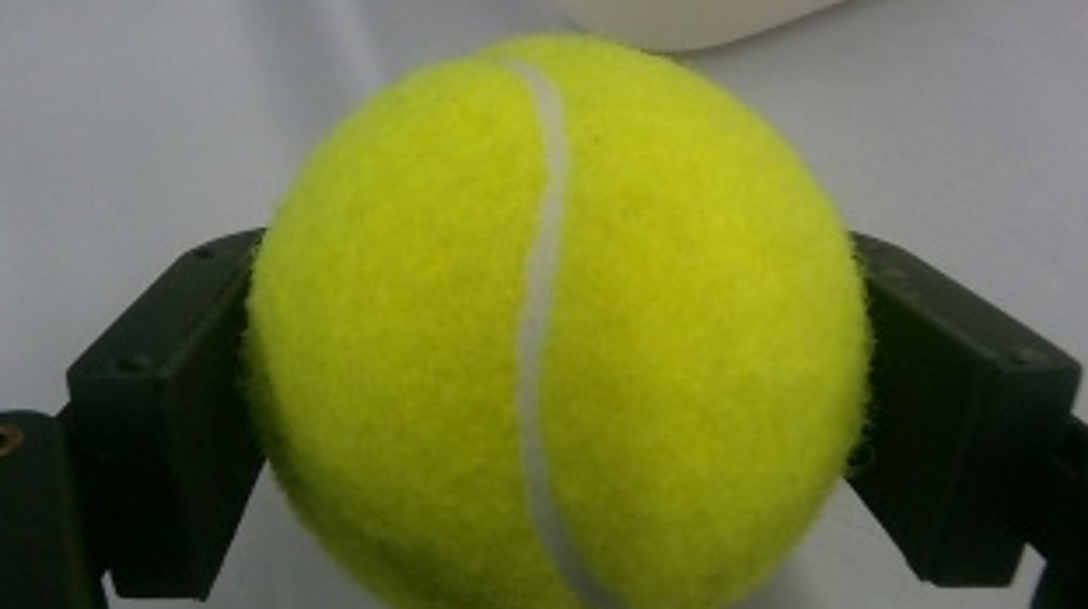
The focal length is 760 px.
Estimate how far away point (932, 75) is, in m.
0.153
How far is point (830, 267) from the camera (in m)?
0.076
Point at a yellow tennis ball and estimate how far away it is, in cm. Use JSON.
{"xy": [557, 341], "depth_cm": 6.5}
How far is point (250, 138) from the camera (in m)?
0.162
